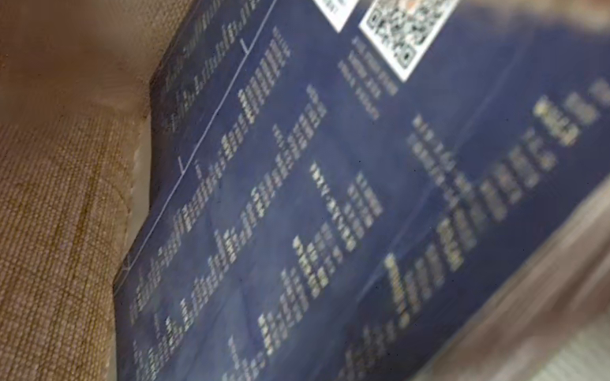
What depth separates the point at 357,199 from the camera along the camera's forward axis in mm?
113

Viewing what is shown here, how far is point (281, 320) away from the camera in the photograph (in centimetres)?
12.4

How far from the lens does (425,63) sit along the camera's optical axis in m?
0.105

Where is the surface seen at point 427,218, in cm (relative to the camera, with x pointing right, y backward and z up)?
(2.2, -9.8, -0.5)

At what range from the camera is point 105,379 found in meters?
0.186

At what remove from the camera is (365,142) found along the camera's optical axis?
11.4 cm

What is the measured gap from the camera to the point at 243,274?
140 millimetres

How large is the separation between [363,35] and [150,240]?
11.0 centimetres

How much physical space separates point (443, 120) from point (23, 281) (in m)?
0.154

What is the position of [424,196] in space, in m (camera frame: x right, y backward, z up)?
(0.022, -0.099, -0.001)

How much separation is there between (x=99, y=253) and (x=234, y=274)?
0.279 feet

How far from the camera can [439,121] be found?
9.9cm

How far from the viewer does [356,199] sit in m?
0.113

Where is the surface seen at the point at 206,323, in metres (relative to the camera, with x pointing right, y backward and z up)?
(-0.028, -0.150, -0.035)

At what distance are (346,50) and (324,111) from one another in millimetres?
14

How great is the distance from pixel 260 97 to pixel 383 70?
1.94 inches

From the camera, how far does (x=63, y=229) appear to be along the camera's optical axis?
199 mm
